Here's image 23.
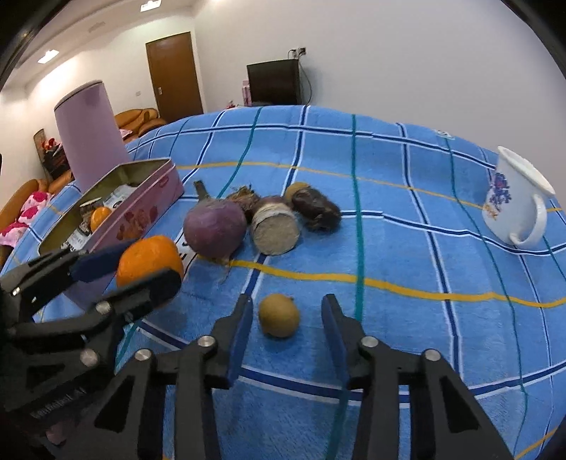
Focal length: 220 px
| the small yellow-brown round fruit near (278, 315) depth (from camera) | 11.6 cm |
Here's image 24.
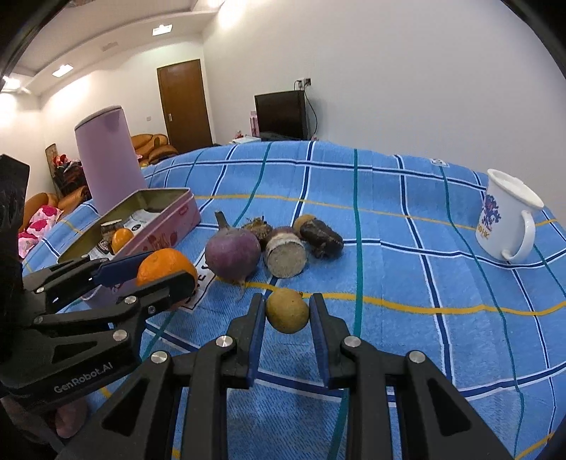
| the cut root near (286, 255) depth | 18.8 cm |
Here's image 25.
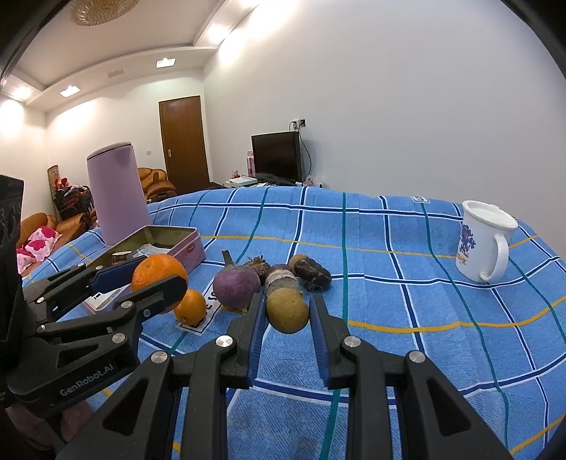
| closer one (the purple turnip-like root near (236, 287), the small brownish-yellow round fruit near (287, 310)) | The small brownish-yellow round fruit |
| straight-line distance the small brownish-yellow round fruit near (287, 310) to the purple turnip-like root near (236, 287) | 11.1 cm |
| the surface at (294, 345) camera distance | 17.9 cm |
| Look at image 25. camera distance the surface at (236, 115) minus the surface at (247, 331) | 249.0 cm |
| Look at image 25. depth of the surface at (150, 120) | 308.1 cm |
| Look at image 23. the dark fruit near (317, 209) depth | 16.7 cm |
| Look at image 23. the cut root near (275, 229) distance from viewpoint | 16.1 cm |
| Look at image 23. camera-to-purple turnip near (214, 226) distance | 14.9 cm |
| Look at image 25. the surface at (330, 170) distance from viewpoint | 161.2 cm |
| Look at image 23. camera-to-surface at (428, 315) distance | 12.3 cm |
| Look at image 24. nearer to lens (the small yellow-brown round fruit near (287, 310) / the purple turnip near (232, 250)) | The small yellow-brown round fruit |
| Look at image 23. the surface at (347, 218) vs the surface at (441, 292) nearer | The surface at (441, 292) |
